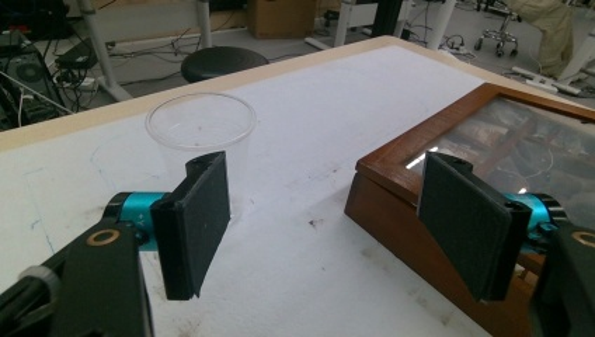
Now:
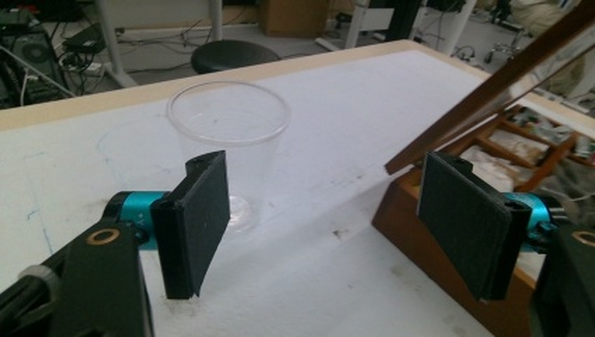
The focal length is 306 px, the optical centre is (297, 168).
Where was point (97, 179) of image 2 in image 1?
[92, 188]
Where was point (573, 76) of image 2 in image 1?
[562, 57]
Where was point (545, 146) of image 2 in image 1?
[506, 130]
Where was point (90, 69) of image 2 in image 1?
[84, 84]
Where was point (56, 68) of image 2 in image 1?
[51, 85]
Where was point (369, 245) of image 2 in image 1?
[342, 231]
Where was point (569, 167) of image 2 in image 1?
[524, 147]
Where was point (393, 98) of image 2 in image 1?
[370, 94]
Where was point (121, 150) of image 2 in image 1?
[113, 161]
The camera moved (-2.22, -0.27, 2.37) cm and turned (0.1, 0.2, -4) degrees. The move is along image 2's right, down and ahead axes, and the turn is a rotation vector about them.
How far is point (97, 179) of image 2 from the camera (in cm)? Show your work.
In image 1: (92, 188)
Lens distortion: small
Corrected for the turn = (92, 188) rotated by (-0.1, -0.2, 4) degrees = (90, 174)
Disparity in x = 90 - 97 = -7 px, too small to triangulate
Depth ≈ 24.5 cm
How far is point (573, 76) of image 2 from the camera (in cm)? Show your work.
In image 1: (562, 57)
Lens distortion: small
Corrected for the turn = (562, 57) rotated by (-0.1, -0.2, 4) degrees = (567, 77)
Disparity in x = 567 - 573 = -6 px, too small to triangulate
Depth ≈ 242.9 cm
